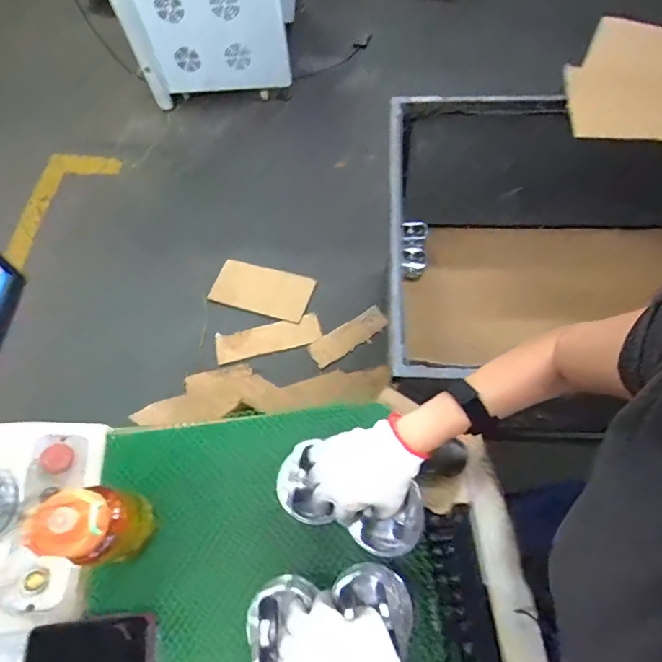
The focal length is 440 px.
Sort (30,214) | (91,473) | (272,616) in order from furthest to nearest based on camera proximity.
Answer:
(30,214) → (91,473) → (272,616)

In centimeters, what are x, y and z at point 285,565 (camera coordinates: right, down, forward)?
(-6.1, 32.0, 60.5)

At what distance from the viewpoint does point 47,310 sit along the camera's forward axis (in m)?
2.042

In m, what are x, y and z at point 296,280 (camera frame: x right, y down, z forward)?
(-0.134, -0.194, 1.699)

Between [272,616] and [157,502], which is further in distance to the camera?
[157,502]

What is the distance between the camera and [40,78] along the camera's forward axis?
6.740 feet

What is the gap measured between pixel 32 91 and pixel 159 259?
3.077 feet

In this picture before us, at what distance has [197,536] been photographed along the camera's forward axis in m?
0.625

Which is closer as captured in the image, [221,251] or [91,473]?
[91,473]

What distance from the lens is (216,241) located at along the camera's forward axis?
2.389m

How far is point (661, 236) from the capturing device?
1506 mm

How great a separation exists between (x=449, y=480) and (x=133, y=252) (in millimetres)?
2040

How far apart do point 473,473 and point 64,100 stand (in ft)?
8.084

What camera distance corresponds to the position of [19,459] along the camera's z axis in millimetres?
622

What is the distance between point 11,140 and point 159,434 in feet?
7.439

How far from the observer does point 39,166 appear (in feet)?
7.486

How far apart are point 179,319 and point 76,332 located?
0.483 metres

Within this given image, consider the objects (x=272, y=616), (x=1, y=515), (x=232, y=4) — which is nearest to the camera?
(x=272, y=616)

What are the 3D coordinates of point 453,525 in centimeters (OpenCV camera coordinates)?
(18.7, 29.7, 68.0)

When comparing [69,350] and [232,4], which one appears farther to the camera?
[69,350]

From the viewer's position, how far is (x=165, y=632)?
56.4 cm

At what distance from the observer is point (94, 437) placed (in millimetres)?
668

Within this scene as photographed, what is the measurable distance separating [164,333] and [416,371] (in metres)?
1.866
